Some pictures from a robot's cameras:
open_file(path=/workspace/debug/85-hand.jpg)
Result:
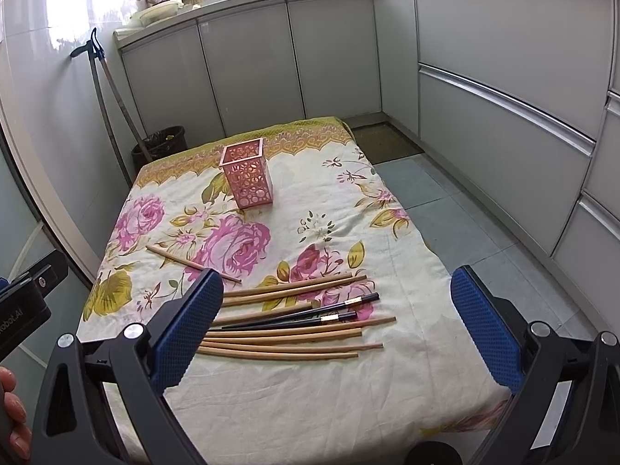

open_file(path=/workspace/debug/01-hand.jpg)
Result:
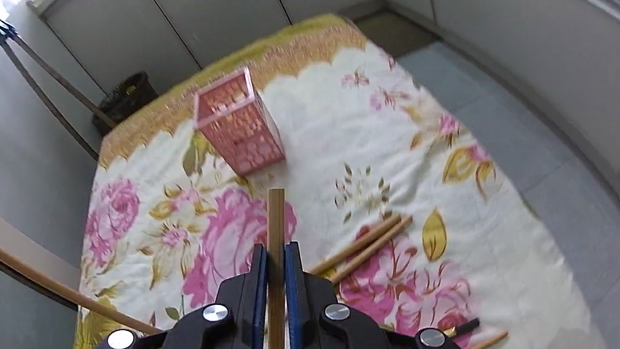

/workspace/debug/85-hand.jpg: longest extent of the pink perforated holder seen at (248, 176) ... 12.6cm
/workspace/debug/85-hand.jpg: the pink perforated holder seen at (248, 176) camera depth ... 47.6cm
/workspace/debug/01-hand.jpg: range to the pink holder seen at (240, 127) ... 33.9cm
